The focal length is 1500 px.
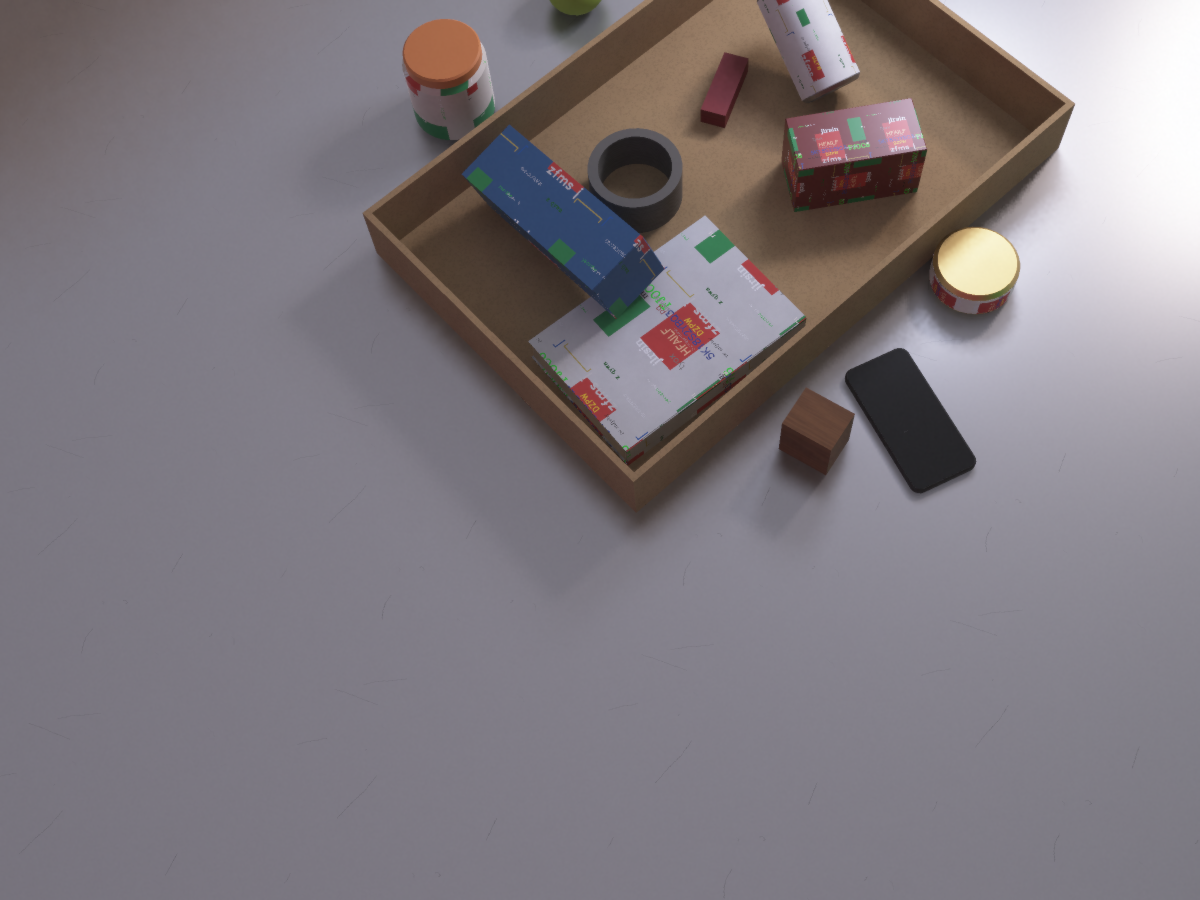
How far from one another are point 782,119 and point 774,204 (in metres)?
0.11

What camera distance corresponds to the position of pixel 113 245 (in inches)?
62.21

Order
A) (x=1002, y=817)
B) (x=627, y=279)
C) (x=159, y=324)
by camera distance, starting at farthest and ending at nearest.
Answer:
1. (x=159, y=324)
2. (x=627, y=279)
3. (x=1002, y=817)

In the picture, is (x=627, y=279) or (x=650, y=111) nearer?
(x=627, y=279)

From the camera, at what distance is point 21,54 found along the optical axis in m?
1.69

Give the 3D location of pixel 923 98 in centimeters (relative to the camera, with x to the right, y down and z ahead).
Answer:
(34.5, -37.5, 159.7)

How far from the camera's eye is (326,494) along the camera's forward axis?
1448 millimetres

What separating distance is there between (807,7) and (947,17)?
150 millimetres

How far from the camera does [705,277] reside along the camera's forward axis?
1.48 meters

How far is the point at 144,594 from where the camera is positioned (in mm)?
1416

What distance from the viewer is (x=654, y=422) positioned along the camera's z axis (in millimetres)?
1420

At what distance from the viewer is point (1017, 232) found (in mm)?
1526

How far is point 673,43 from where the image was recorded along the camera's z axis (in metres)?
1.65

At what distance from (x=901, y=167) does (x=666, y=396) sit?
1.119ft

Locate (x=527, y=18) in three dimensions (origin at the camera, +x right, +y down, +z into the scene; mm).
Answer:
(-81, -483, 1675)

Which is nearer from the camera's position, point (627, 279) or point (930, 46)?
point (627, 279)

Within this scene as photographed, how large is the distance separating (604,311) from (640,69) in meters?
0.32
